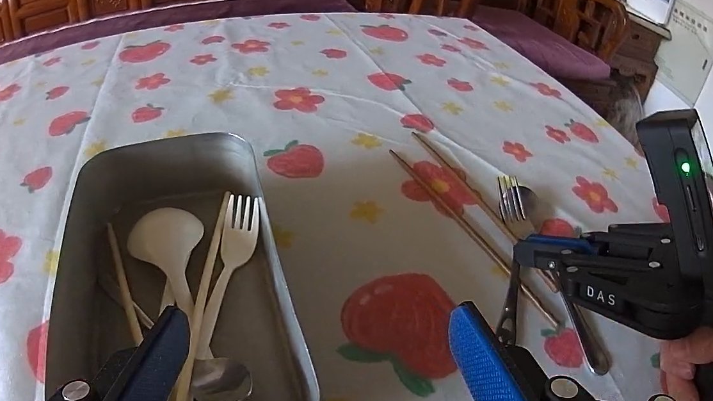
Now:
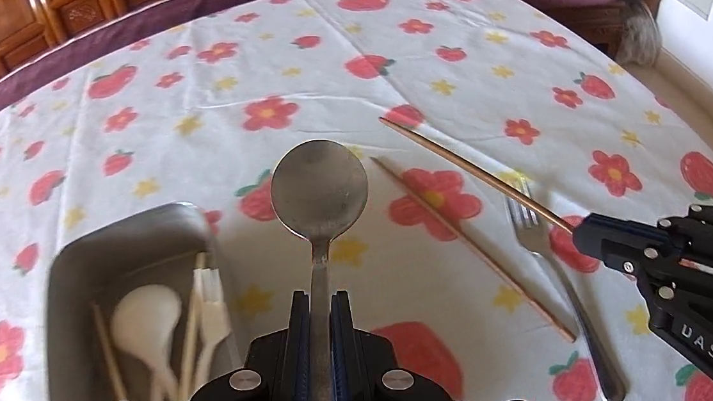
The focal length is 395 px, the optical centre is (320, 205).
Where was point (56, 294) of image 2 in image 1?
[82, 193]
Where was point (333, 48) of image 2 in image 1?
[358, 62]
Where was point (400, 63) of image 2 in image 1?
[416, 84]
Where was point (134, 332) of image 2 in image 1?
[154, 245]
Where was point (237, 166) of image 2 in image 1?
[266, 133]
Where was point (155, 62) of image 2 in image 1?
[189, 43]
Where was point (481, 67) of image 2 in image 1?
[485, 100]
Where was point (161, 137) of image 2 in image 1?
[194, 99]
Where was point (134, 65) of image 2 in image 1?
[167, 42]
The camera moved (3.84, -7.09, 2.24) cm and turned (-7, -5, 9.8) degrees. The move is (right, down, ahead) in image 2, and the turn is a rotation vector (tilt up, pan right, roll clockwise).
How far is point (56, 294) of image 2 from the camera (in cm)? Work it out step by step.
Match in image 1: (82, 193)
Lens distortion: too large to triangulate
Depth by eye: about 21.5 cm
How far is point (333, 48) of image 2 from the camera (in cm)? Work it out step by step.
Match in image 1: (358, 62)
Lens distortion: too large to triangulate
Depth by eye: about 44.4 cm
